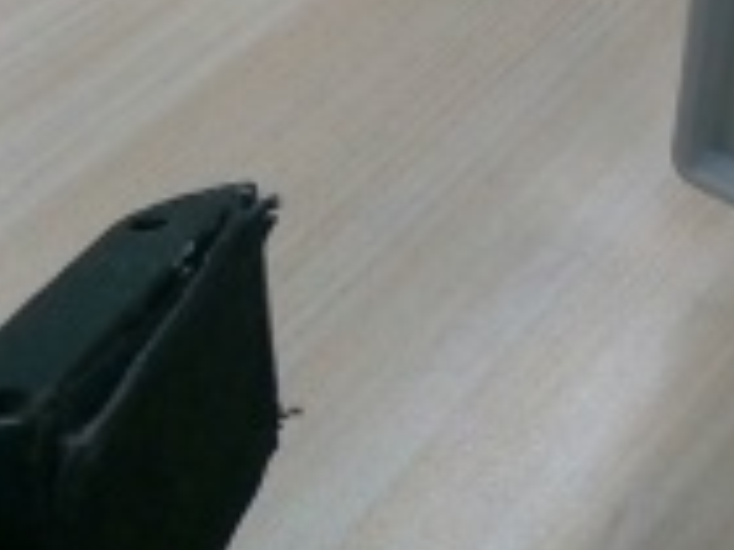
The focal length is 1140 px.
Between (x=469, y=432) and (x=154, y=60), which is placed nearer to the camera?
(x=469, y=432)

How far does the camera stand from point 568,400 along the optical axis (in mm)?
170

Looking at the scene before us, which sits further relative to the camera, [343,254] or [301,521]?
[343,254]

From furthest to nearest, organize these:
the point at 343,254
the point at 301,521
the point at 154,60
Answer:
the point at 154,60, the point at 343,254, the point at 301,521

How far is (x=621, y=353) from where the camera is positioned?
6.79 inches

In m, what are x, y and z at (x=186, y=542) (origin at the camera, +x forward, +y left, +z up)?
(0.085, 0.012, -0.018)

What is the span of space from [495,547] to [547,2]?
4.29 inches

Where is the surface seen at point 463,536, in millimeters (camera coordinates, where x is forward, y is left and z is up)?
(162, -14, -36)

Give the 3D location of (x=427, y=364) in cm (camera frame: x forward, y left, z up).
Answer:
(17.7, -1.0, -1.3)

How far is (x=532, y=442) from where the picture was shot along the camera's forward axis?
0.167m

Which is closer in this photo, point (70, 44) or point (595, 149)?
point (595, 149)

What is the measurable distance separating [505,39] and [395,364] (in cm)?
7.2

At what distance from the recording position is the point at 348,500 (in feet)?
0.550

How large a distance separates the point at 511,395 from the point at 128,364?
10.2 centimetres

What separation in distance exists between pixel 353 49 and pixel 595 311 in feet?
0.243

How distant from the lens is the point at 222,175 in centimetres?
20.6

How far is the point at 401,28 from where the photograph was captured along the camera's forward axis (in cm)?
21.9

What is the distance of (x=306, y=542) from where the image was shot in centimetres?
16.5

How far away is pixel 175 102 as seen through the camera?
21.7 centimetres

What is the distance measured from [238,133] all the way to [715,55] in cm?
9.8

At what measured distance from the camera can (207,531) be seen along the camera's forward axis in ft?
0.293

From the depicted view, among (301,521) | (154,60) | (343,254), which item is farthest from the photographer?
(154,60)
